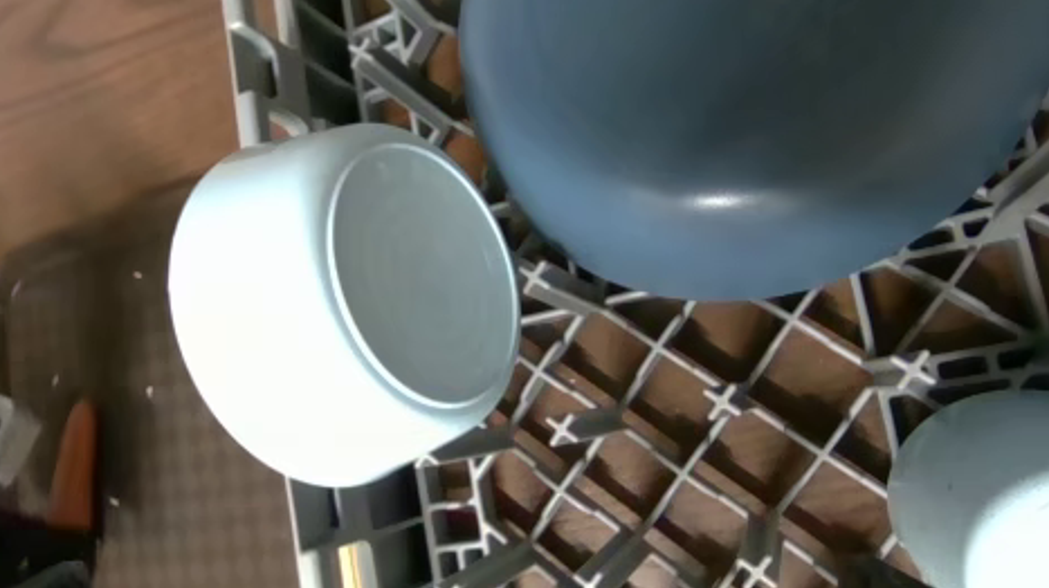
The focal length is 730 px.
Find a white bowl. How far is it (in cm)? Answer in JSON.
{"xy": [347, 288], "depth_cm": 18.6}
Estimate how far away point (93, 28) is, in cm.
48.7
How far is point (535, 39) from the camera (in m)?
0.237
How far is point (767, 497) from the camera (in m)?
0.303
